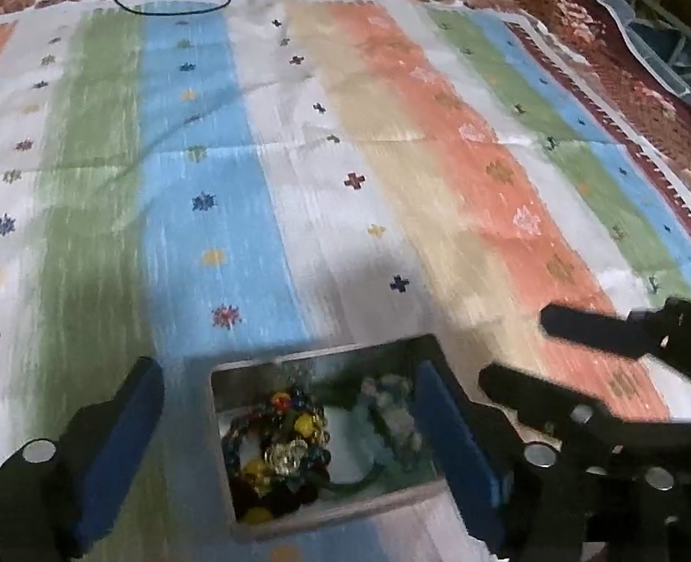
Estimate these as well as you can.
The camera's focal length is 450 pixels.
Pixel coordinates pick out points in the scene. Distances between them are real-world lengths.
### How far is point x=281, y=205 located from point x=532, y=1?
94.4 cm.

### Hey, which is nearer the camera, point x=532, y=1 or point x=29, y=330?
Point x=29, y=330.

### How far are point x=195, y=73 and point x=444, y=167 from each other?
31.3 cm.

### Find the distance between point x=195, y=73 and the camera.
47.8 cm.

### What's the depth of point x=281, y=205 in this frame?
38.8 cm.

### Which sits further from the lens, point x=275, y=181 or point x=444, y=167?
Point x=444, y=167.

### does the camera sit more than 81 cm from point x=360, y=336
(Y/N)
N.

